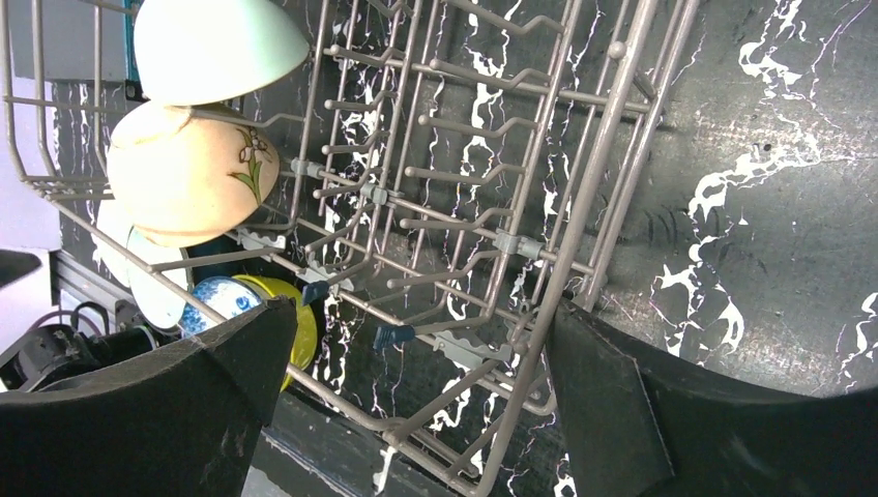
Tell me how far into the scene the yellow bowl at pixel [305, 344] sits, measured from the camera. (Unit: cm) Tell me briefly. -> Estimated at 39.6 cm.
Compute the depth of the tan bowl at pixel [193, 165] in camera coordinates. (Unit: cm) Tell me briefly. -> Maybe 29.7 cm.
Sideways adjustment for the white bowl at pixel [217, 47]? (Unit: cm) Answer in a sentence. -> I'd say 13.4 cm to the left.
What is the depth gap between the gripper fingertips and the white bowl at pixel [217, 47], along the approach direction only? (Unit: cm) Tell me briefly. -> 20.9 cm ahead.
how far left-right is the tan bowl at pixel [193, 165] relative to the hand
(Unit: cm) Answer in a sentence. -> My estimate is 15.4 cm to the left.
Compared with the jaws, is the yellow bowl at pixel [305, 344] on the left or the right? Tell me briefly. -> Left, judging by the image.
